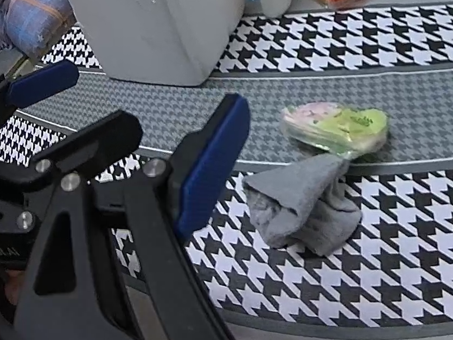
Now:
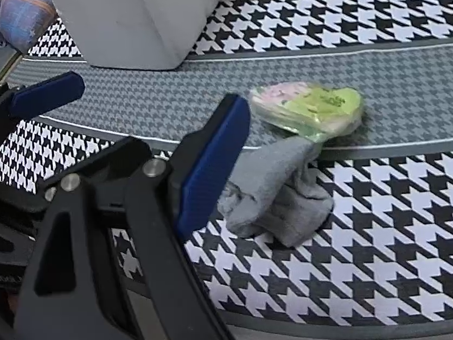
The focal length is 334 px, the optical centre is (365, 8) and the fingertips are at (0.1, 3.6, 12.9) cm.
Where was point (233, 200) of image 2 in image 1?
[268, 212]
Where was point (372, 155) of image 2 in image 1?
[396, 171]
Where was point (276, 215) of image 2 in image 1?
[309, 226]
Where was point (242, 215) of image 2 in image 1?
[282, 227]
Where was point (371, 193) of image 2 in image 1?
[396, 205]
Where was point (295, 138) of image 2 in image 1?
[326, 155]
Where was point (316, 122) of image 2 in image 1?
[348, 141]
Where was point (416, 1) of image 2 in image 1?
[433, 26]
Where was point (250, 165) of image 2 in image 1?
[285, 180]
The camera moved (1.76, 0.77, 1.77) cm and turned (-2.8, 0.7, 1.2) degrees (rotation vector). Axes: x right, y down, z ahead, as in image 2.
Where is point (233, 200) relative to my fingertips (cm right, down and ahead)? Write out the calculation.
Same point in image 1: (268, 212)
Lens distortion: too large to triangulate
Estimated depth ≈ 15.8 cm
Right of the camera ≈ -7.6 cm
Down from the camera ≈ 11.1 cm
Offset = (right, down, depth) - fingertips = (-7.6, 11.1, 15.8) - (0.1, 3.6, 12.9) = (-7.7, 7.5, 2.9) cm
Is that point where the fingertips would close? no
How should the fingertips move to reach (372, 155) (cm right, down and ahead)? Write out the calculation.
Same point in image 1: (396, 171)
Lens distortion: too large to triangulate
Estimated depth ≈ 20.9 cm
Right of the camera ≈ 0.5 cm
Down from the camera ≈ 9.9 cm
Offset = (right, down, depth) - fingertips = (0.5, 9.9, 20.9) - (0.1, 3.6, 12.9) = (0.4, 6.3, 8.0) cm
Is that point where the fingertips would close? no
